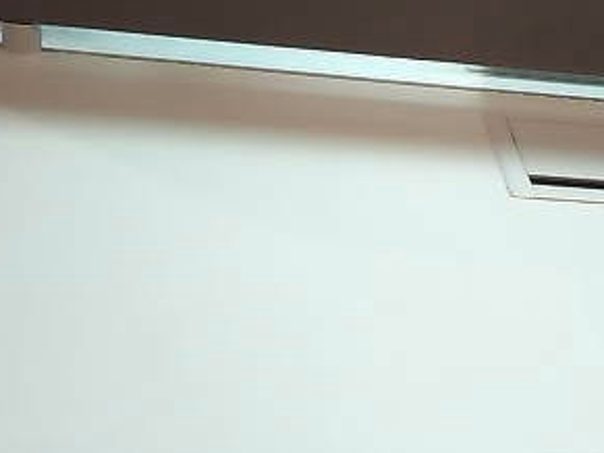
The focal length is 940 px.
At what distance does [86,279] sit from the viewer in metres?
0.431

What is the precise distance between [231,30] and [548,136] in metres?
0.223

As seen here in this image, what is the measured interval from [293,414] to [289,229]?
0.133 m

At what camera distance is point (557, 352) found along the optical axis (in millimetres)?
401

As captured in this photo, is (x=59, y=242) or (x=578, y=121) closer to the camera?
(x=59, y=242)

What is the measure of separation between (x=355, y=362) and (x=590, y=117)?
1.056ft

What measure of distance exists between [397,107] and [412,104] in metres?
0.012

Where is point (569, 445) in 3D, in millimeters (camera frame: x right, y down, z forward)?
(101, 83, 351)

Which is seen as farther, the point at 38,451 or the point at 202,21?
the point at 202,21

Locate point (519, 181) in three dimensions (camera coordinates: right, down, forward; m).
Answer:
(0.126, -0.026, 0.535)

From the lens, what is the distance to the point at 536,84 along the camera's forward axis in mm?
655

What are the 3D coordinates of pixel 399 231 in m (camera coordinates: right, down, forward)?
(0.050, 0.003, 0.479)

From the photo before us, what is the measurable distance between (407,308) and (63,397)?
0.485 ft

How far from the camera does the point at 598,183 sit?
0.540 metres

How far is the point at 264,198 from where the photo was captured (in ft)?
1.643

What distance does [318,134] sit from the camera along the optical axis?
574 mm

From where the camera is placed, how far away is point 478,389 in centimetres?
37.7

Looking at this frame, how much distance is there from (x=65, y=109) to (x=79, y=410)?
266mm

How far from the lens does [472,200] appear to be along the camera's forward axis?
1.680 feet

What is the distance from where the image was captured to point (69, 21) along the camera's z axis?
2.095 feet

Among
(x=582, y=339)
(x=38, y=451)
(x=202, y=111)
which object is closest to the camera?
(x=38, y=451)

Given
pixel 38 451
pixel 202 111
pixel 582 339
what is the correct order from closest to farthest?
pixel 38 451 < pixel 582 339 < pixel 202 111

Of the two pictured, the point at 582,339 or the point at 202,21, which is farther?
the point at 202,21
